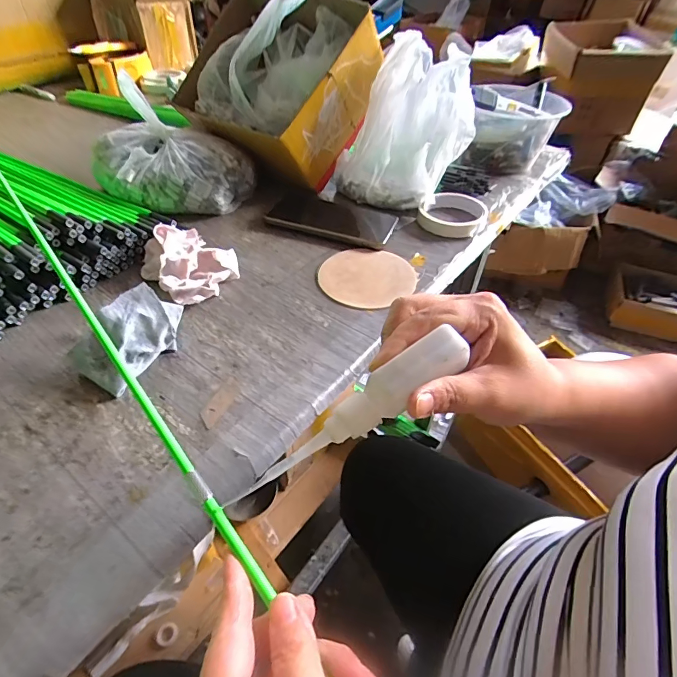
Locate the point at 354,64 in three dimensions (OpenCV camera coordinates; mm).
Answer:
(19, -332, 499)

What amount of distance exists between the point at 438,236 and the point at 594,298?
1290mm

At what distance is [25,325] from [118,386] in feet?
0.46

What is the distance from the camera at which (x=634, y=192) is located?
52.58 inches

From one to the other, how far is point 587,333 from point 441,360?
139.8 centimetres

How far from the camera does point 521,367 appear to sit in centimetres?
22.6

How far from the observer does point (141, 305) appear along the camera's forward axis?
34.6cm

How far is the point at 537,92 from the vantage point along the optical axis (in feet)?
1.96

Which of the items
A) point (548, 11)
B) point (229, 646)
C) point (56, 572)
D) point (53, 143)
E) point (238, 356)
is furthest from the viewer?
point (548, 11)

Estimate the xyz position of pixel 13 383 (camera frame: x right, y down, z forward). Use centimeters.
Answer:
(-26.9, 3.7, 34.2)

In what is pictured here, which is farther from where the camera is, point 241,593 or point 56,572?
point 56,572

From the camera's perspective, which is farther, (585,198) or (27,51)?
(585,198)

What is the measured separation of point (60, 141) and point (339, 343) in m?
0.65

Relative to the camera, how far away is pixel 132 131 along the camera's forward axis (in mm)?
543

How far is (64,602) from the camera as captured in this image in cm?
23.7

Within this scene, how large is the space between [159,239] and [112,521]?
0.28m

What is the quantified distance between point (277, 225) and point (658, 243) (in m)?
1.43

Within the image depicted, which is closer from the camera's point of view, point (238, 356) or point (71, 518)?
point (71, 518)

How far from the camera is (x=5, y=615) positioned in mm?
231

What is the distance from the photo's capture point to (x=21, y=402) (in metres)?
0.33

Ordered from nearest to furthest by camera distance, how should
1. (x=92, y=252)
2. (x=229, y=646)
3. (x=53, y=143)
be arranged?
(x=229, y=646), (x=92, y=252), (x=53, y=143)

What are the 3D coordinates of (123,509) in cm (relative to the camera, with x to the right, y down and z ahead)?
(-14.2, 11.3, 27.3)

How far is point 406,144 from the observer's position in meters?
0.55
